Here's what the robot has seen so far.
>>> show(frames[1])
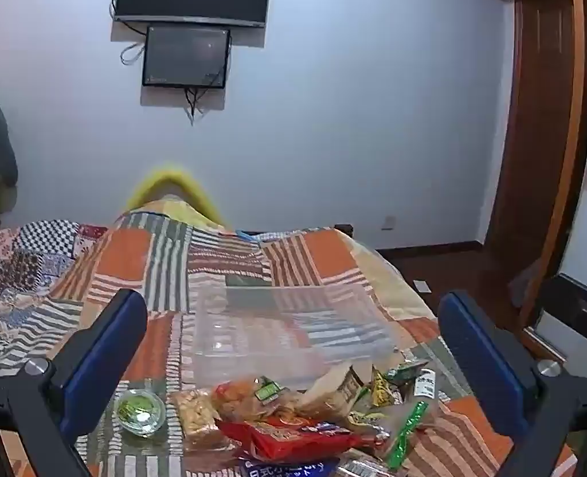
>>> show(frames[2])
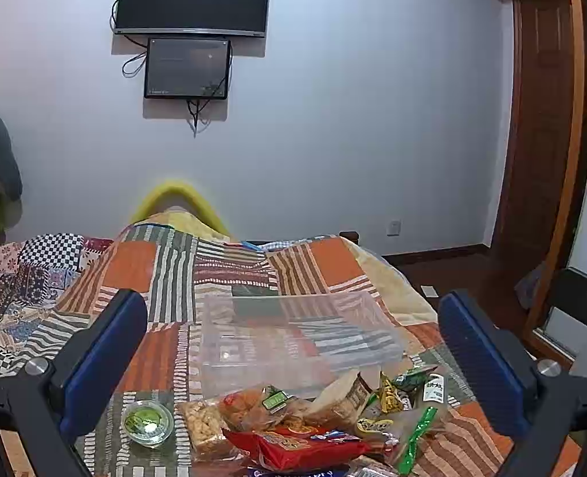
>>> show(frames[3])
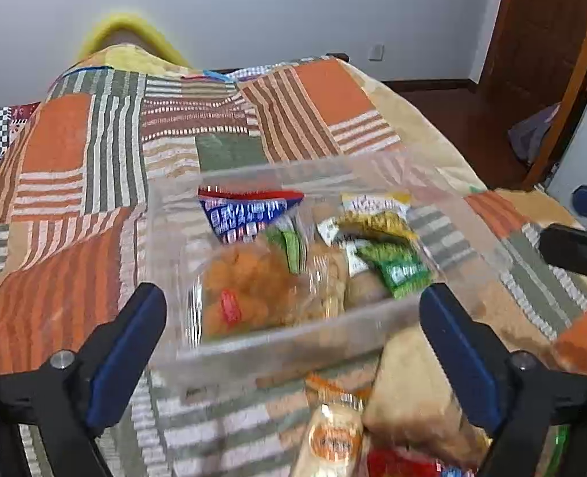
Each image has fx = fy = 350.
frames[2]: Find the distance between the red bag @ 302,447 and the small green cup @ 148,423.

178 millimeters.

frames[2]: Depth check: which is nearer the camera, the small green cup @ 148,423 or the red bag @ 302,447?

The red bag.

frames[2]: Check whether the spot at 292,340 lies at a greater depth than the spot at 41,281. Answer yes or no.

No.

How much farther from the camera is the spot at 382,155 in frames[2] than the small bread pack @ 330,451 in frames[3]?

1752 millimeters.

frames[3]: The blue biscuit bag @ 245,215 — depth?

276 millimeters.

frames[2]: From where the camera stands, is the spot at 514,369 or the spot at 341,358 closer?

The spot at 514,369.

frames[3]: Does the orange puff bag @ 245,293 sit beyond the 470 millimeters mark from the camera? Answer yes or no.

No.

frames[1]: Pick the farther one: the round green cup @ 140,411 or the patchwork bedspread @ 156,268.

The patchwork bedspread.

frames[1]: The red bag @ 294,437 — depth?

276 millimeters.

